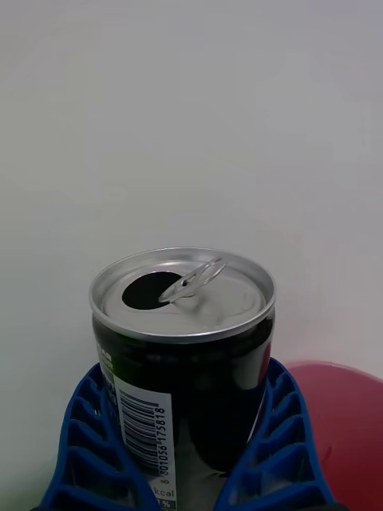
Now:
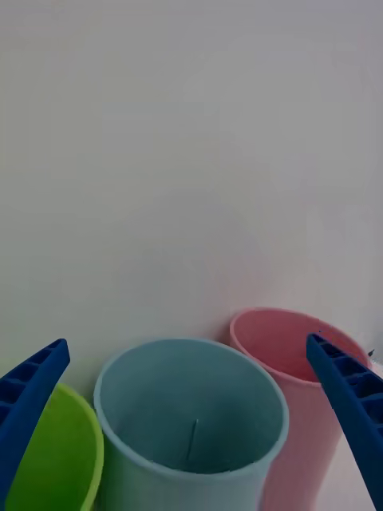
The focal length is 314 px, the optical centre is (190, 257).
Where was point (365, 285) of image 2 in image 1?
out of view
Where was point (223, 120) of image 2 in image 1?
[211, 99]
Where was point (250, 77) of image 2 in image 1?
[257, 10]
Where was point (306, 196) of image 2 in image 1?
[368, 199]
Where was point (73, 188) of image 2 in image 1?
out of view
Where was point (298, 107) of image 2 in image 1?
[353, 56]
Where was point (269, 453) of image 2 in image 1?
out of view
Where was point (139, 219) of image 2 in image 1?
[73, 284]
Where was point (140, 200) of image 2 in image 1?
[70, 256]
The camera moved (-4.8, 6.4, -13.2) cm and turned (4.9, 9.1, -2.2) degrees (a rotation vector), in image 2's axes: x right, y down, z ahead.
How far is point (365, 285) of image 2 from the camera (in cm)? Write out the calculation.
In image 1: out of view, so can't triangulate
Depth by eye ≈ 64.5 cm
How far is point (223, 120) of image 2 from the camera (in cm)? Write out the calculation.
In image 1: (211, 99)
Lens distortion: small
Without the rotation = (211, 99) rotated by (-4.9, -9.1, 2.2) degrees = (166, 131)
Shift in x = 166 − 223 = -57 px
Pixels from centre = 166 − 190 = -24 px
Depth = (focal length × move right − pixels from centre × move ahead) / shift = (314 × (-4.8) − (-24) × (-13.2)) / (-57) = (-1507.2 − 316.8) / (-57) = -1824 / (-57) = 32.0 cm
